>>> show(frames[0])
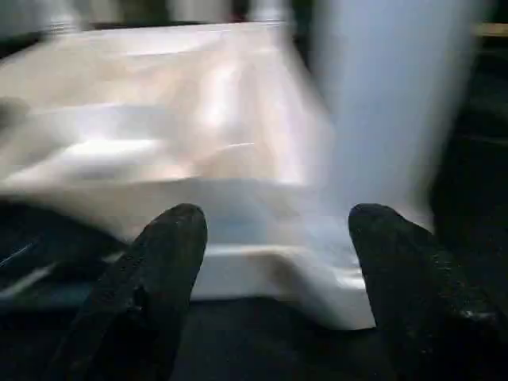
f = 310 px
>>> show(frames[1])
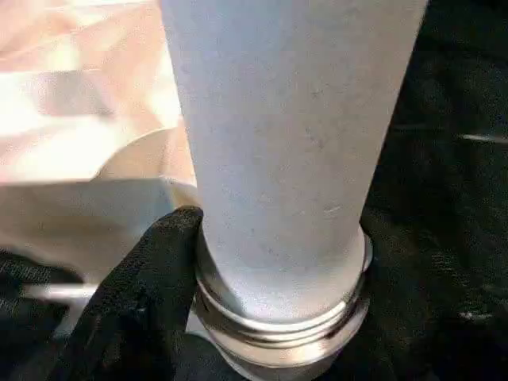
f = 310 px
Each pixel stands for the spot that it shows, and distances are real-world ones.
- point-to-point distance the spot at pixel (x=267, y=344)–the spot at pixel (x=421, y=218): 152 millimeters
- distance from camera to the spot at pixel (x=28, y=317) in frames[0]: 182 millimeters
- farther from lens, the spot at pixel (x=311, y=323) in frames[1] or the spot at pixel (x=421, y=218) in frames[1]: The spot at pixel (x=421, y=218) in frames[1]
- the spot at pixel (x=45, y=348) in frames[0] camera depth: 166 millimeters
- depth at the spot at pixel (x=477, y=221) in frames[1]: 187 millimeters
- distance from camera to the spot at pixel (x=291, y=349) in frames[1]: 81 millimeters
